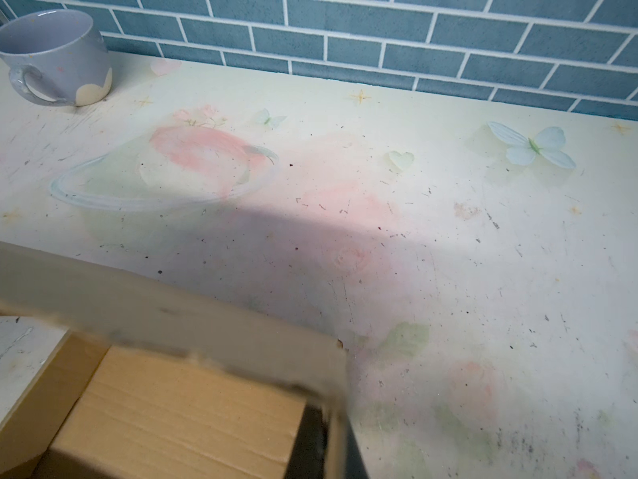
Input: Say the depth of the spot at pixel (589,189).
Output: 339 millimetres.
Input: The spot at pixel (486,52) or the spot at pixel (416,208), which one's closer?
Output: The spot at pixel (416,208).
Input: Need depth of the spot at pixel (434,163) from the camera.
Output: 360 millimetres.
